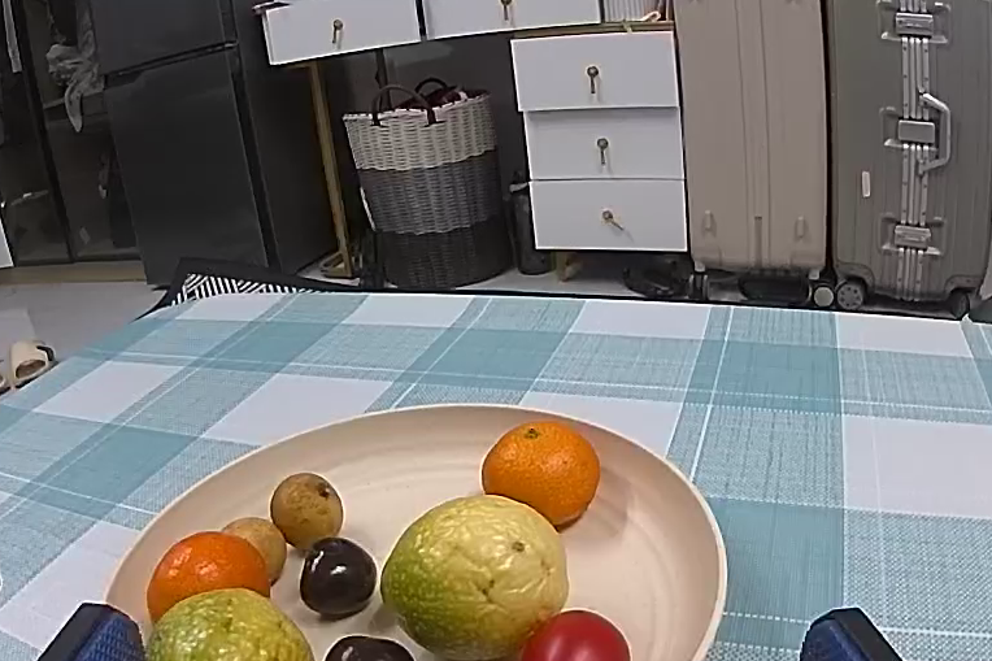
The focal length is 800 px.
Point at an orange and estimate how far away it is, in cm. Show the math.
Location: (547, 469)
Opposite edges: (494, 444), (595, 492)
Span in the image = sqrt((595 - 494)^2 + (492 - 444)^2) = 112 px
Real span: about 3.9 cm
Distance = focal length * real span / span in the image = 800 * 3.9 / 112 = 27.9 cm
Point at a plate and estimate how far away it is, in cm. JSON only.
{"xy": [647, 544], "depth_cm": 26.2}
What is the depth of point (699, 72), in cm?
144.4
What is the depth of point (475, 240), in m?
1.856
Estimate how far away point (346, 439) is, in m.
0.323
